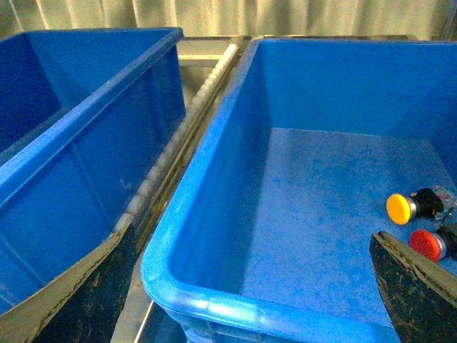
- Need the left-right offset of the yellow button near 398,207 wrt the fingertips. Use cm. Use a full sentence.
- To line the gripper up with the yellow button near 398,207, it needs to move 21.1 cm right.
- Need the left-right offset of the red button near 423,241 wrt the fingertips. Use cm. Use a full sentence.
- To line the gripper up with the red button near 423,241, it needs to move 21.4 cm right.
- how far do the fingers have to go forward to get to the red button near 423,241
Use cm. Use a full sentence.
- Depth-wise, along the approach, the red button near 423,241 lies in front of the fingers by 16.4 cm.
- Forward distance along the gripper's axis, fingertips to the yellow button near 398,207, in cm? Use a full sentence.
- Depth-wise, along the approach, the yellow button near 398,207 lies in front of the fingers by 21.7 cm.
